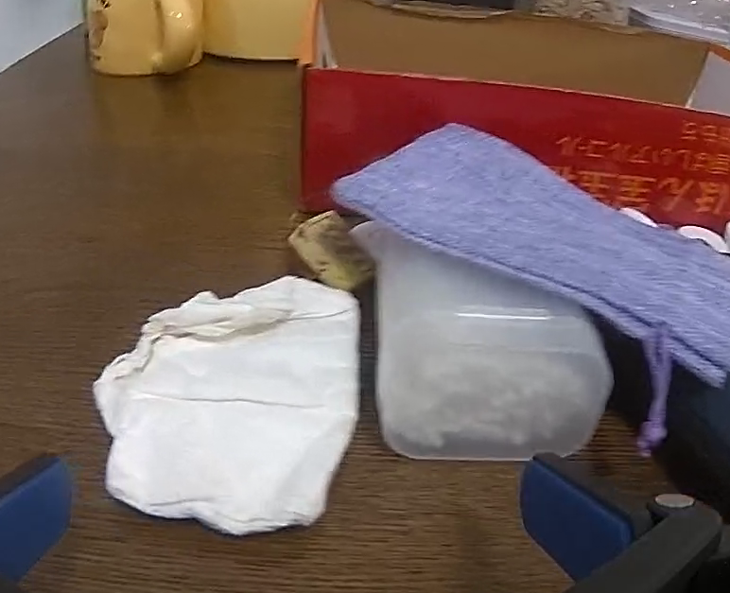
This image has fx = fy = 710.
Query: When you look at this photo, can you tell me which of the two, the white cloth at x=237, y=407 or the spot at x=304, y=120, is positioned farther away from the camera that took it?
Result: the spot at x=304, y=120
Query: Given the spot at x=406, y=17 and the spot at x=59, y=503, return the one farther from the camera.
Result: The spot at x=406, y=17 is farther.
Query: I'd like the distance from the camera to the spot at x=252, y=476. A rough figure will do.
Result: That's 19 centimetres.
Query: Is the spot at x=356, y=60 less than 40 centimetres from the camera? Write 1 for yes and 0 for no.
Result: 0
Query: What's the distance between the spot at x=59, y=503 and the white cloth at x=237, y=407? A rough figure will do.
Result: Just about 9 centimetres.
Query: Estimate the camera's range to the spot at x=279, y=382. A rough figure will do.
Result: The depth is 22 centimetres.
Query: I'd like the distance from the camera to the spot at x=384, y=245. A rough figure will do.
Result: Estimated at 25 centimetres.
